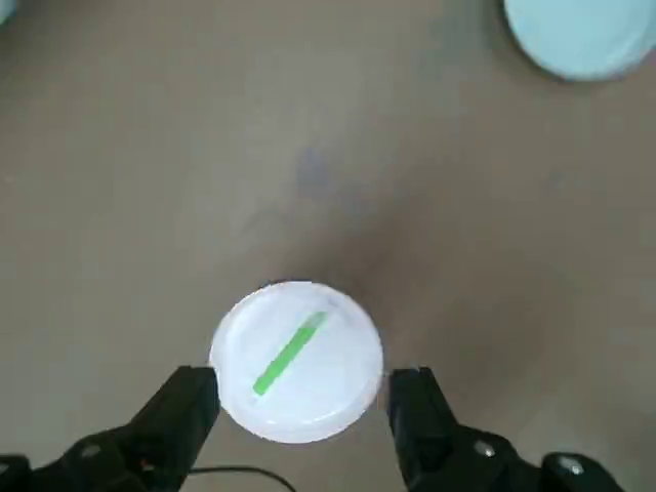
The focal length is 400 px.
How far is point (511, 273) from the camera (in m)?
0.446
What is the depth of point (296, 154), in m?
0.417
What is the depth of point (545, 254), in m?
0.445
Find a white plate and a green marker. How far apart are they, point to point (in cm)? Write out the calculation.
White plate: pixel (342, 369), depth ≈ 43.7 cm
Green marker: pixel (289, 354), depth ≈ 43.2 cm
Offset in the image plane ≈ 6.1 cm
Depth offset = 43.7 − 43.2 = 0.5 cm
Straight-line distance = √(offset in the image plane² + depth offset²) = √(6.1² + 0.5²) = 6.1 cm
